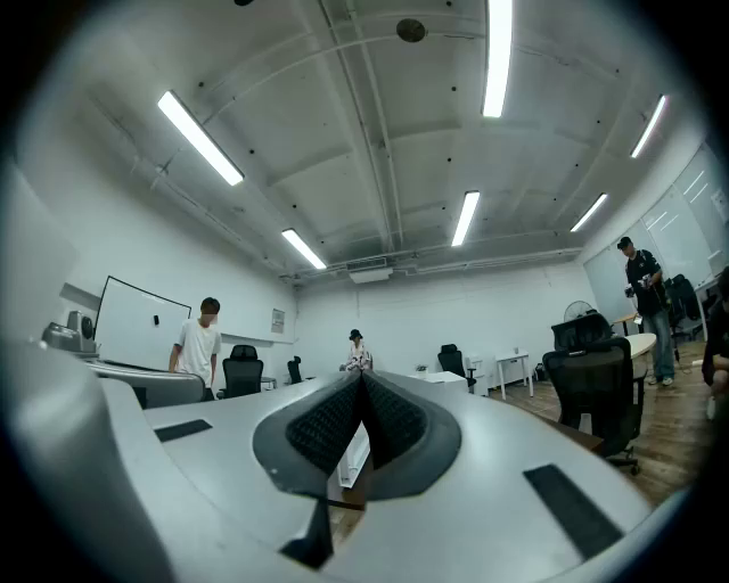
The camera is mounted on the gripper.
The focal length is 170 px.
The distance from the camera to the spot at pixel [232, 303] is 2.72m.
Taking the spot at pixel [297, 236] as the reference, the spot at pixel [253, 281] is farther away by 0.85m.
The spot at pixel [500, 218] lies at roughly 3.19m from the camera.
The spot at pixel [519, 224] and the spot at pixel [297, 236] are 5.10m apart.
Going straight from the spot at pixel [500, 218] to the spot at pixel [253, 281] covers 5.67m.
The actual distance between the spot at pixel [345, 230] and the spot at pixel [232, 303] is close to 2.58m.
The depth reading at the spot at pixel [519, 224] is 3.35m.
